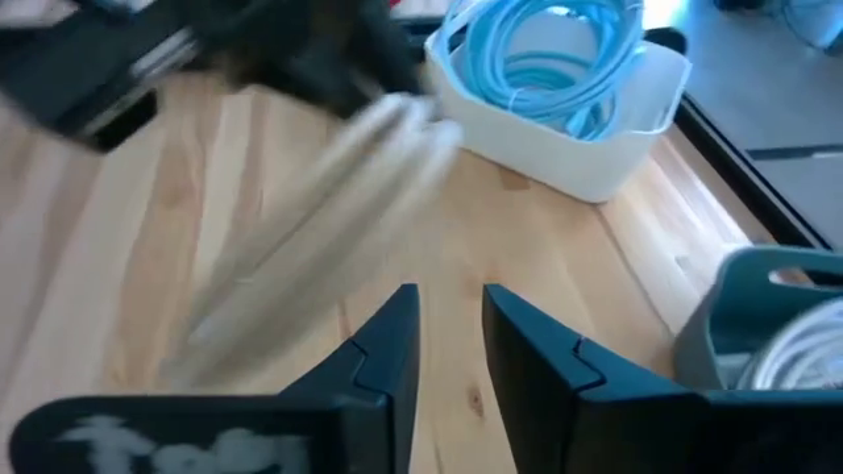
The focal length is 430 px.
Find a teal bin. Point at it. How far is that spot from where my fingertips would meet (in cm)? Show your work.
Where the fingertips would meet: pixel (461, 308), depth ≈ 10.9 cm
Teal bin: pixel (751, 304), depth ≈ 25.7 cm
Forward = object depth - fingertip depth = 25.7 - 10.9 = 14.8 cm
Right of the fingertips ≈ 19.1 cm
Down from the fingertips ≈ 2.4 cm
Distance = sqrt(forward^2 + right^2 + down^2) = sqrt(14.8^2 + 19.1^2 + 2.4^2) = 24.3 cm
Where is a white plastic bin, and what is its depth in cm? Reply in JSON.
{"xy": [586, 169], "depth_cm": 33.2}
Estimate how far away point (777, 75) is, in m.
2.265
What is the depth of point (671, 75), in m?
0.354
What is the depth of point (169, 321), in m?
0.267
